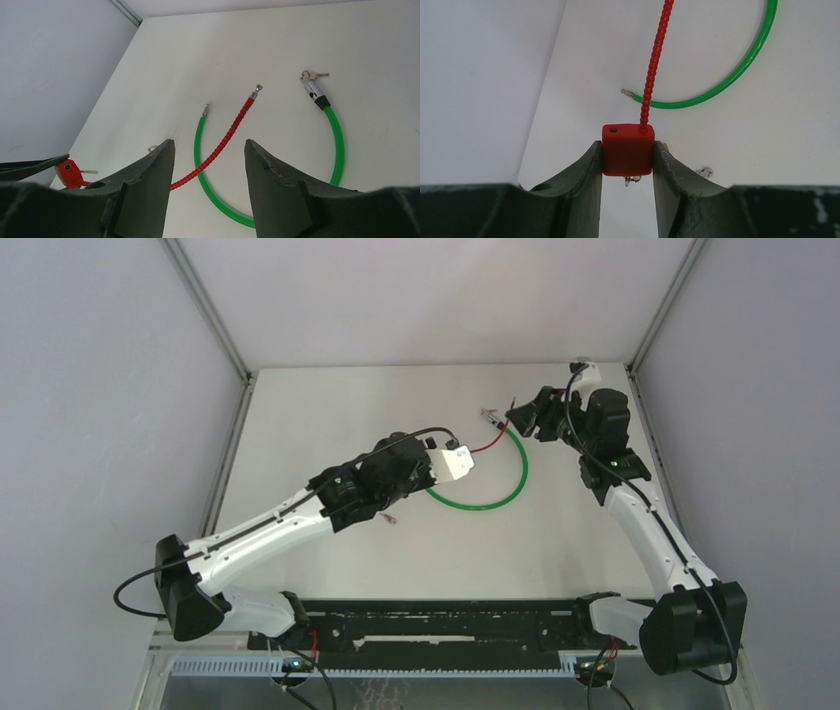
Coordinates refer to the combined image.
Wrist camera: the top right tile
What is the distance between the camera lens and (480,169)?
25.00 inches

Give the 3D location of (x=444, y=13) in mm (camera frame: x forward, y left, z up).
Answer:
(415, 367, 209)

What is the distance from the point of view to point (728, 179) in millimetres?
335

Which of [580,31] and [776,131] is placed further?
[580,31]

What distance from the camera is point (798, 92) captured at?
0.279 metres

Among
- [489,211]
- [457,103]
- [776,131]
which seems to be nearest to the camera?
[489,211]

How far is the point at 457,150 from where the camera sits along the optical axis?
0.560 m

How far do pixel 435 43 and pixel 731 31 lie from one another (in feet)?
1.838

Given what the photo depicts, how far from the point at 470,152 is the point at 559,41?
396 millimetres

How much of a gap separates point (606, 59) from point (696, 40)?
20.8 cm

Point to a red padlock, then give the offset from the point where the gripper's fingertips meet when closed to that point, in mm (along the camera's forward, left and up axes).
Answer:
(627, 152), offset (-15, 1, -3)

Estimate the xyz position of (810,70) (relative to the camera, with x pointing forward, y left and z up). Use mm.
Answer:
(271, -231, 64)

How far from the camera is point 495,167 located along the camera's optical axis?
668mm

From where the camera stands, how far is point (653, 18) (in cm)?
40.5

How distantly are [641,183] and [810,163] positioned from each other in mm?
276

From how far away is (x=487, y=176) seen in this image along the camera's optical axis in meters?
0.662

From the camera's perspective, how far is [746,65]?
0.308m
